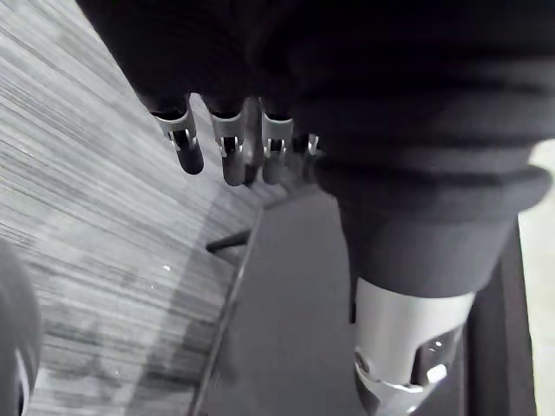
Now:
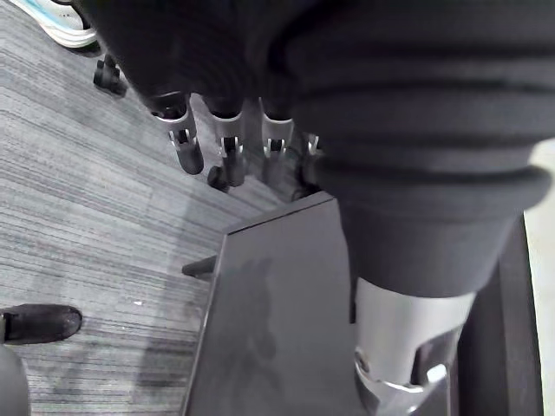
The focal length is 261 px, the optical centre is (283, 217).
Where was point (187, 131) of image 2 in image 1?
on the gripper
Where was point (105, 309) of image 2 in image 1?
[140, 267]
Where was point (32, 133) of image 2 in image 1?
[105, 107]
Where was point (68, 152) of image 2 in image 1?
[130, 129]
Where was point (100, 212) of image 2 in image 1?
[148, 183]
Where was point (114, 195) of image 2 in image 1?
[161, 171]
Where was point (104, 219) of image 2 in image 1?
[150, 189]
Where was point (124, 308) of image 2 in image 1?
[154, 270]
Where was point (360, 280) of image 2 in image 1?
on the gripper
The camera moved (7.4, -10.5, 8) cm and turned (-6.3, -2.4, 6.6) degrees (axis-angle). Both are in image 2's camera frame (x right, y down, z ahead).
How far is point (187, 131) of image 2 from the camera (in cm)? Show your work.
Match in image 1: it moves with the camera, so can't triangulate
Depth by eye ≈ 15.0 cm
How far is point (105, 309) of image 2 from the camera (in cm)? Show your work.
Match in image 1: (140, 267)
Lens distortion: small
Without the rotation = (140, 267) rotated by (6.3, 2.4, -6.6) degrees = (161, 252)
Disparity in y = 252 - 309 = -57 px
Pixels from centre = 252 - 217 = 35 px
Depth = (focal length * move down - pixels from centre * move ahead) / disparity = (261 * (-10.5) - 35 * 8) / (-57) = (-2740.5 - 280) / (-57) = -3020.5 / (-57) = 53.0 cm
